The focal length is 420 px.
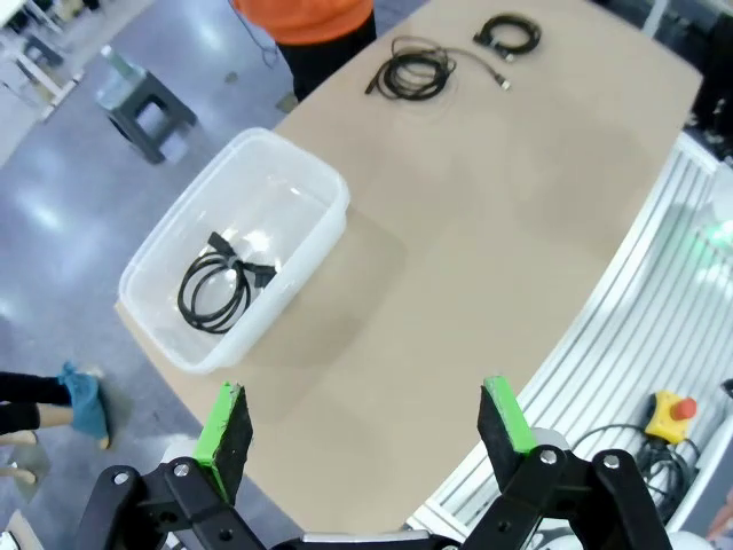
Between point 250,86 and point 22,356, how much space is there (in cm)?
195.4

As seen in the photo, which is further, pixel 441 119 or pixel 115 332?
pixel 115 332

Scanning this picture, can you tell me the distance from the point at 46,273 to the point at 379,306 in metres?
2.197

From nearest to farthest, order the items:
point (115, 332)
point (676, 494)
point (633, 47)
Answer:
point (676, 494) → point (633, 47) → point (115, 332)

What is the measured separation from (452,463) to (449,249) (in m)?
0.306

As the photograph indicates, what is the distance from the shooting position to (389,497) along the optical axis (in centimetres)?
51.5

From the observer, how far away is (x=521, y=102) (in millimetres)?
661

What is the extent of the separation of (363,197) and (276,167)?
14.7cm

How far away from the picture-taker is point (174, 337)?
1.821ft

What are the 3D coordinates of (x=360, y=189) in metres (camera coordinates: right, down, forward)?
(-0.006, -0.150, 0.652)

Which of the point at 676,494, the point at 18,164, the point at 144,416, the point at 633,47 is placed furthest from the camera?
the point at 18,164

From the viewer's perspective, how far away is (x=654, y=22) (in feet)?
3.968

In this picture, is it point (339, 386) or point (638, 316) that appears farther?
point (638, 316)

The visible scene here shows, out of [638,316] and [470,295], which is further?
[638,316]

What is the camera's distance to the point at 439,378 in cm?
55.3

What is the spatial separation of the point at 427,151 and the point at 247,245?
12.97 inches

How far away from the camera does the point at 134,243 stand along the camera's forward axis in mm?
1785

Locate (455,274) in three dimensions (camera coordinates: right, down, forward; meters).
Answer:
(0.132, -0.013, 0.591)

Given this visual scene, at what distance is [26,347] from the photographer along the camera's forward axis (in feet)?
5.694

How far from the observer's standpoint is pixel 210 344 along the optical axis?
1.942ft

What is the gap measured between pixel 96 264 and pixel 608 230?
6.952ft

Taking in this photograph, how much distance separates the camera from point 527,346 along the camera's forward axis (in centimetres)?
54.6

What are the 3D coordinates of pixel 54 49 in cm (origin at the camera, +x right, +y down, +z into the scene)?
(-266.3, -201.0, 242.5)
